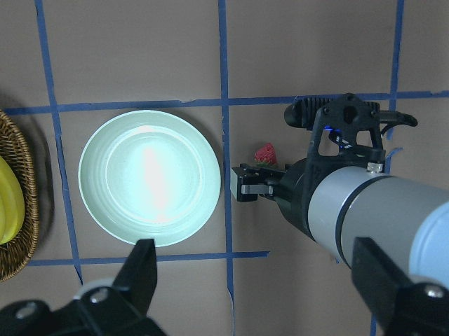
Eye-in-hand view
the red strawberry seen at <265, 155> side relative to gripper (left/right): right
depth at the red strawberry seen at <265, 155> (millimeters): 461
